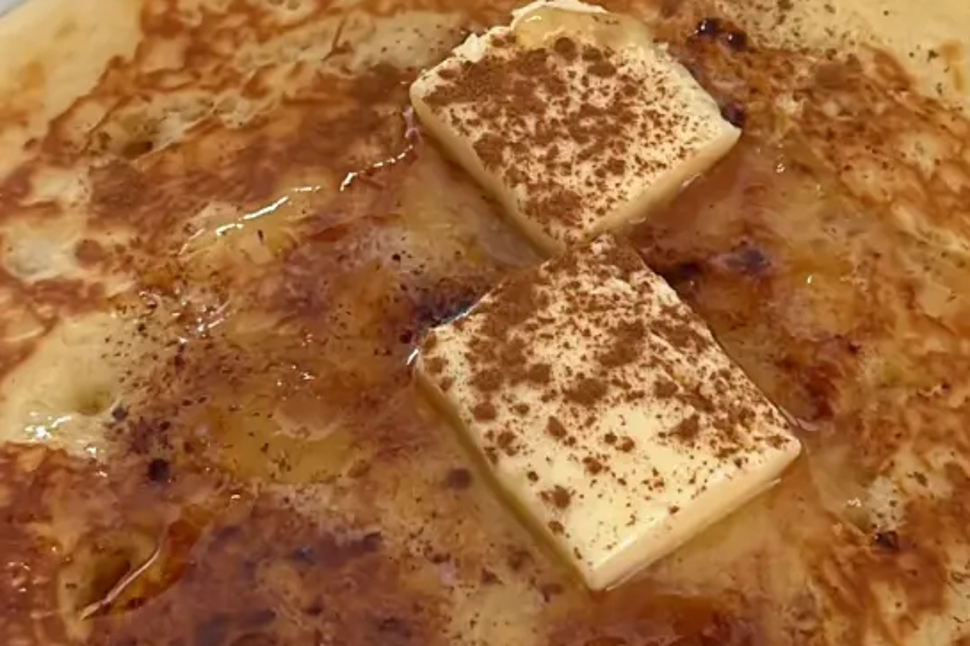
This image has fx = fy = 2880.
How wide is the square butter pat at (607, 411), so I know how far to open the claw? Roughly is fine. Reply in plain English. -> Best guess: 31 mm.
